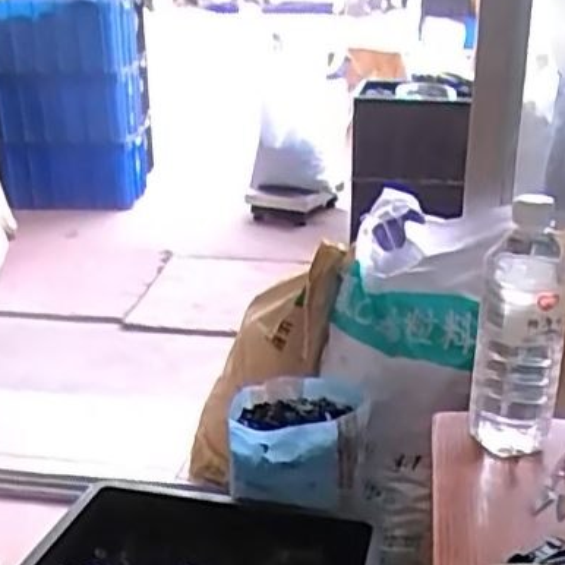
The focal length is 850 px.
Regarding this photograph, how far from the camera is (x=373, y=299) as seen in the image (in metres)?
1.34

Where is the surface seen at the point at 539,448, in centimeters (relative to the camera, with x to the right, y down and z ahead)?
(21.9, 14.2, 71.4)

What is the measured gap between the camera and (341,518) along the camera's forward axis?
1.11 meters

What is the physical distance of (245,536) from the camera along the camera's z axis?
3.710ft

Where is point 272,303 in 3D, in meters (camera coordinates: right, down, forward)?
(-0.017, 0.038, 1.513)

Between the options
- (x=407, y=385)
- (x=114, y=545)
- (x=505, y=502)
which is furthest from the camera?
(x=407, y=385)

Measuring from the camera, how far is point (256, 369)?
4.999 ft

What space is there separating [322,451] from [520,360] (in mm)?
518

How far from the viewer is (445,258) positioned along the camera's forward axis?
1291mm

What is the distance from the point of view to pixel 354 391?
47.51 inches

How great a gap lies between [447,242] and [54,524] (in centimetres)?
96.0

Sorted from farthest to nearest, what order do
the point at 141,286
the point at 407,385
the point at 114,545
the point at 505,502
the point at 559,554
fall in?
1. the point at 141,286
2. the point at 407,385
3. the point at 114,545
4. the point at 505,502
5. the point at 559,554

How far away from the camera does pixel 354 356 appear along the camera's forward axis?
4.384 feet

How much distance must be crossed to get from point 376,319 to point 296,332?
6.29 inches

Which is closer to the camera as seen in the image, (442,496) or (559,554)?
(559,554)

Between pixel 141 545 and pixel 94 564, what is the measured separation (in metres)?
0.07

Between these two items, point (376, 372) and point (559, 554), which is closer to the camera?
point (559, 554)

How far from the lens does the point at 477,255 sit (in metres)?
1.21

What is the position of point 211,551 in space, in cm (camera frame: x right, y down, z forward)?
(-9.4, 35.8, 112.6)

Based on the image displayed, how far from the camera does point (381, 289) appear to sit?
136.0 cm

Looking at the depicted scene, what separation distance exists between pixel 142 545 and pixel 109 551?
0.04 m

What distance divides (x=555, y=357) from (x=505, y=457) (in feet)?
0.31

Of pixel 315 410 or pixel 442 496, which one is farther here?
pixel 315 410
